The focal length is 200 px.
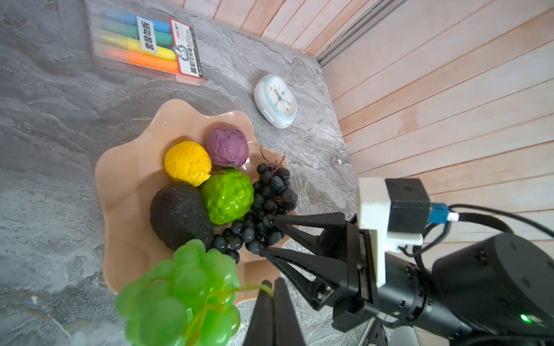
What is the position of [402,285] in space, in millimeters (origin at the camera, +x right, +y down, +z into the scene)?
(119, 100, 187)

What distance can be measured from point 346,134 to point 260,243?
58.2 centimetres

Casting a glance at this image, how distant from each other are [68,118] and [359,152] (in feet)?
2.356

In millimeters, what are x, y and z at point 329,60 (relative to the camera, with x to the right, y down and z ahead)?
(180, -364, 693)

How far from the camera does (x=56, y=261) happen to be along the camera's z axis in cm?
18.0

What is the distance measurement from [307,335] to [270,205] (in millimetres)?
264

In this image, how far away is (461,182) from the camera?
1.787 ft

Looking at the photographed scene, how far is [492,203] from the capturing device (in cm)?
51.2

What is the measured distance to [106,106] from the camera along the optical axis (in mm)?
238

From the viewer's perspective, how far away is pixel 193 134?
26.6 cm

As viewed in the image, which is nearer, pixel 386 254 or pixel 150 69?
pixel 386 254

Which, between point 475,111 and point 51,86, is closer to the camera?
point 51,86

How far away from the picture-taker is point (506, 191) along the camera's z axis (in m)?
0.494

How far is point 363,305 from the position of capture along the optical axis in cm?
16.4

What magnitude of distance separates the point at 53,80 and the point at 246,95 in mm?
270

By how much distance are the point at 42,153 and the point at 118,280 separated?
148mm

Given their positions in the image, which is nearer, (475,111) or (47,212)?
(47,212)

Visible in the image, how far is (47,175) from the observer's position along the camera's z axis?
7.51 inches

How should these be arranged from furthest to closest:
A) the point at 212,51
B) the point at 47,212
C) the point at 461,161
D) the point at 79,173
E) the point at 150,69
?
the point at 461,161 > the point at 212,51 > the point at 150,69 > the point at 79,173 > the point at 47,212

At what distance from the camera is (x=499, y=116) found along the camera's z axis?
0.481 metres

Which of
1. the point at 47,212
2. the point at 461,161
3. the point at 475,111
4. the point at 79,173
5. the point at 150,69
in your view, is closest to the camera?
the point at 47,212

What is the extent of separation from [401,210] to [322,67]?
699 mm

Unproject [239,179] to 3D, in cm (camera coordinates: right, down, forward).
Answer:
(-4.9, 0.8, 25.5)
